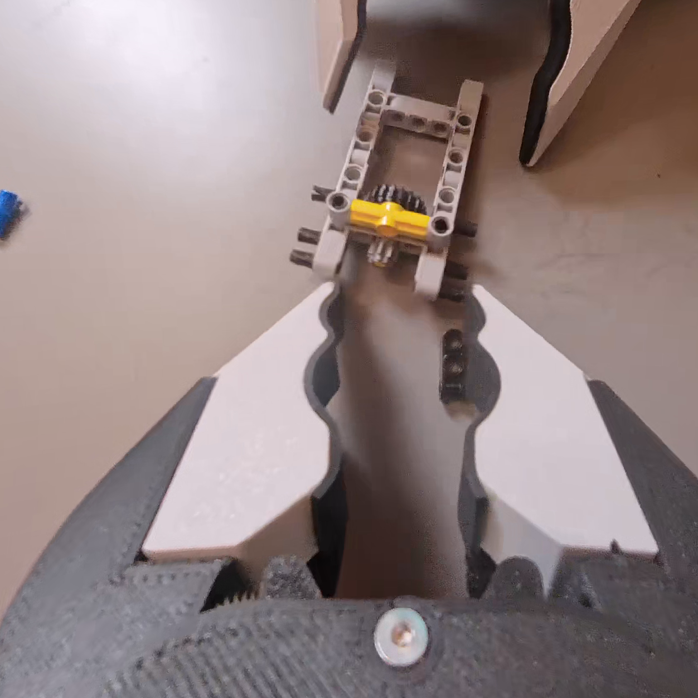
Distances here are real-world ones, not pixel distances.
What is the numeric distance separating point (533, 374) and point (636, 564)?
0.133 ft

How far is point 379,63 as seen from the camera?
0.161 m

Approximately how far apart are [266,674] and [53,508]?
5.27 inches

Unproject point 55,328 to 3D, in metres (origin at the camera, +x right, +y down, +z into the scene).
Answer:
(-0.095, -0.008, 0.163)

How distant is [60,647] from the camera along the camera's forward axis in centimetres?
5.9

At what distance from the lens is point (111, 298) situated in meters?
0.163

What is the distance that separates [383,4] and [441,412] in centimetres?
15.9

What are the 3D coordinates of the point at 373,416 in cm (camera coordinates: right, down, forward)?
(0.9, 2.2, 15.1)

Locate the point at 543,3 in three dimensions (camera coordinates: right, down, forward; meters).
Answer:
(0.079, -0.139, 0.165)

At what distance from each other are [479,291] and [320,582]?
10.1 centimetres

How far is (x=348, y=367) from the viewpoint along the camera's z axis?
154mm

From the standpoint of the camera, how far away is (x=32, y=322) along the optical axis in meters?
0.164

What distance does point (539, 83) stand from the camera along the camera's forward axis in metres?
0.135

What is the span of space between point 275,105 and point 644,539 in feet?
0.571

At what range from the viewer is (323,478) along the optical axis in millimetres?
75

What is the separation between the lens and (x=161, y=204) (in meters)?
0.166

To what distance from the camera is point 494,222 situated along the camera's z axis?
0.512ft
